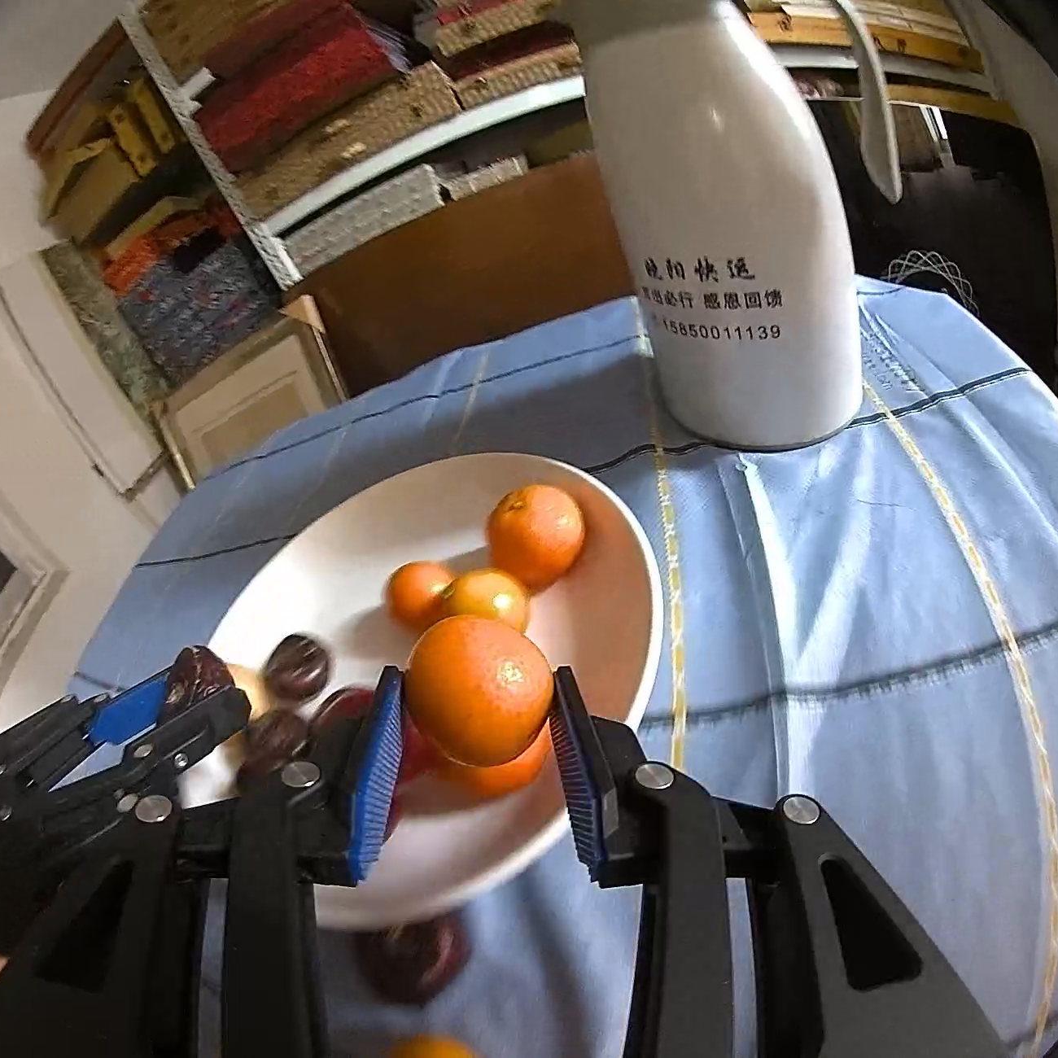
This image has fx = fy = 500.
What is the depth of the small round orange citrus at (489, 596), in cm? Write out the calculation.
Physical span: about 3.5 cm
Edges: (445, 588), (528, 604)
Apparent span = sqrt((528 - 445)^2 + (604 - 588)^2) = 85 px
Depth = focal length * physical span / apparent span = 500 * 3.5 / 85 = 20.6 cm
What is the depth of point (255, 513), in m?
0.473
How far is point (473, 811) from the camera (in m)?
0.174
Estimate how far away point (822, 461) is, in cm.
22.3
